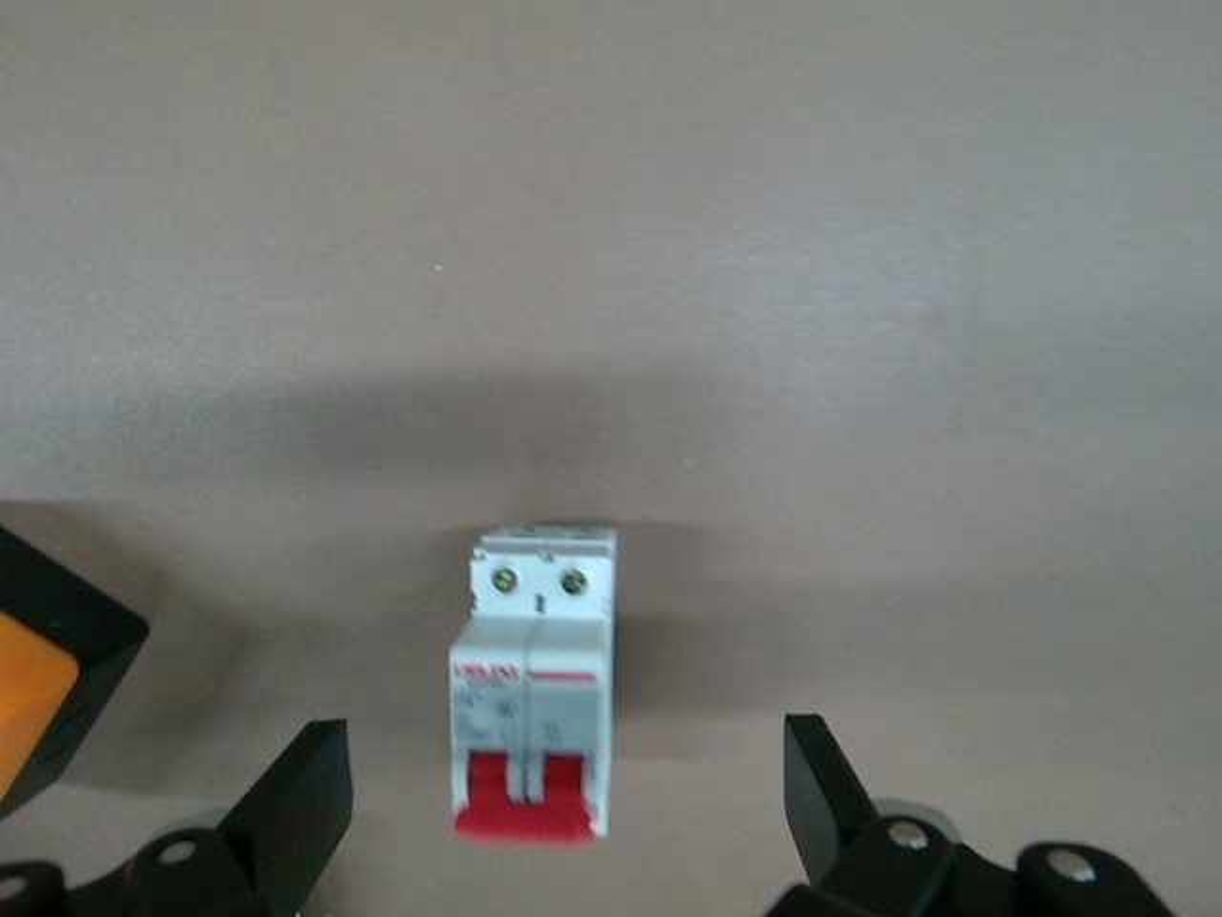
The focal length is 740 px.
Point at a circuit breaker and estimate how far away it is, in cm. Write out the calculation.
Pixel: (533, 684)
Edges: (448, 681), (611, 685)
Apparent size = sqrt((611 - 448)**2 + (685 - 681)**2) = 163 px
True size ~ 3.8 cm
Depth = focal length * true size / apparent size = 740 * 3.8 / 163 = 17.3 cm
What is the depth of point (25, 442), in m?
0.233
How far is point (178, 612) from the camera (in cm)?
23.9
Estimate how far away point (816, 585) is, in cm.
22.9
